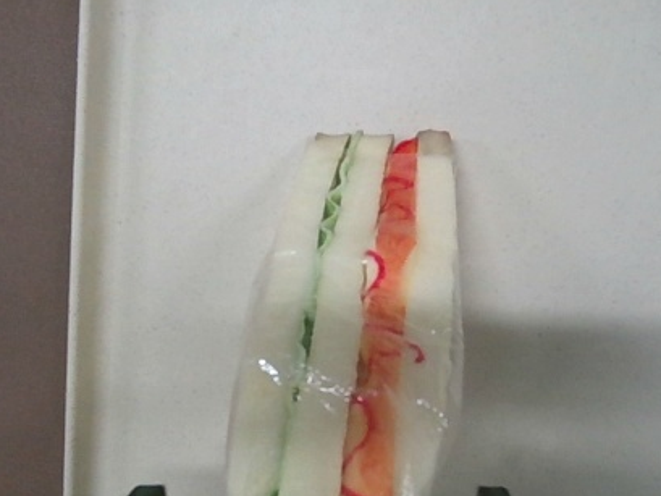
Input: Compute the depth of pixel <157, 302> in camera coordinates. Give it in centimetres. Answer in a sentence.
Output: Looking through the camera, pixel <157, 302> is about 22.7 centimetres away.
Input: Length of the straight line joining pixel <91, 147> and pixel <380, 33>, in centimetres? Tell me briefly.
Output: Straight-line distance, pixel <91, 147> to pixel <380, 33>: 10.5 centimetres.
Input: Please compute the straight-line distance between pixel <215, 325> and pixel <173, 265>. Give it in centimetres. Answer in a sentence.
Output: The segment joining pixel <215, 325> and pixel <173, 265> has a length of 2.6 centimetres.
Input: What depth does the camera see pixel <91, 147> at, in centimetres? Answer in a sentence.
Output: Pixel <91, 147> has a depth from the camera of 22.2 centimetres.
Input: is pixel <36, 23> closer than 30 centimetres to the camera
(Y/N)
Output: Y
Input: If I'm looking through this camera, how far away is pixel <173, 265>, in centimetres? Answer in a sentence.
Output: The camera's distance to pixel <173, 265> comes out to 22.6 centimetres.
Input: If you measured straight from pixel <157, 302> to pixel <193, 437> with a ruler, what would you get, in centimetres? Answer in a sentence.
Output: Pixel <193, 437> lies at a distance from pixel <157, 302> of about 5.1 centimetres.
